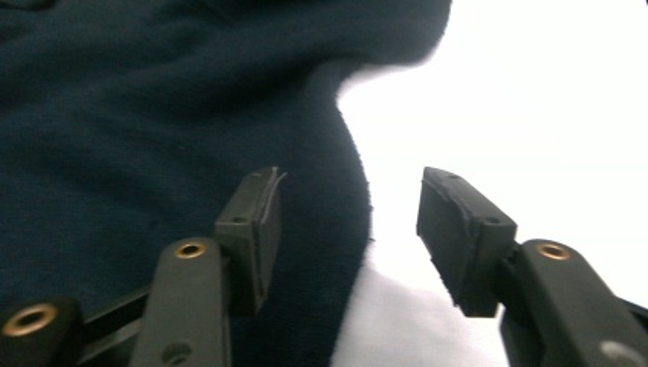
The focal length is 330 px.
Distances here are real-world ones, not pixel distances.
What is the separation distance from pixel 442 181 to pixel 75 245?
0.138m

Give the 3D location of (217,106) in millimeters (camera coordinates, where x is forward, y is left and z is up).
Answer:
(183, 58, 42)

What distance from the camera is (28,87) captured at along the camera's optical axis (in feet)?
0.610

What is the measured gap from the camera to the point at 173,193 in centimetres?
15.3

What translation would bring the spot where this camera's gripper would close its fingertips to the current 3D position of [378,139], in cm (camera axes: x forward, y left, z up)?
(6.5, -2.0, 3.0)

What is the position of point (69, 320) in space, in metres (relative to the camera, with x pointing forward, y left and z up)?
(0.056, 0.043, -0.023)

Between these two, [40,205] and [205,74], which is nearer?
[40,205]

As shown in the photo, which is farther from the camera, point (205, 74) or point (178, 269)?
point (205, 74)

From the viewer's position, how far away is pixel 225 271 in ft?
0.225

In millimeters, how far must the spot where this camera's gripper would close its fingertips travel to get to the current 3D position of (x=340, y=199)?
28

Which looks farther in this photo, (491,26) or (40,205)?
(491,26)

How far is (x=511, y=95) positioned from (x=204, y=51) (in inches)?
7.22

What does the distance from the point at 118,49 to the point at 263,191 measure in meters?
0.169

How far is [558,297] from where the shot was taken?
2.15 inches

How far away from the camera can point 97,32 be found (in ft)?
0.662

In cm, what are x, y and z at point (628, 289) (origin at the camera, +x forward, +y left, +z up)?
(13.0, -12.0, -4.2)

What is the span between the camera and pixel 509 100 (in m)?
0.194

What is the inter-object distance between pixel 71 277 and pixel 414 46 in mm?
216

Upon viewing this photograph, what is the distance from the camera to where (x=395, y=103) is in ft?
0.632

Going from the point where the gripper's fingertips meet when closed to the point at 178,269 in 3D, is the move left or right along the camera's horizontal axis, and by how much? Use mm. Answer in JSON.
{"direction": "left", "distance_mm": 37}

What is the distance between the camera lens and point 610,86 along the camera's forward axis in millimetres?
201

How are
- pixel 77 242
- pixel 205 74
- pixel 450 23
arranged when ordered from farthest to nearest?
pixel 450 23, pixel 205 74, pixel 77 242

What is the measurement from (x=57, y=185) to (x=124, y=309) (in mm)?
121

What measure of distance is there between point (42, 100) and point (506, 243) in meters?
0.234

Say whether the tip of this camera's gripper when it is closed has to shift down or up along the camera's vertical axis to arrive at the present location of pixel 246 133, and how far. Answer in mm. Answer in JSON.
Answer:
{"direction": "up", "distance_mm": 33}

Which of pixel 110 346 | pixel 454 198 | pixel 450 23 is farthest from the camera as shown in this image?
pixel 450 23

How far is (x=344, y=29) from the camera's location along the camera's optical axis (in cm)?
19.9
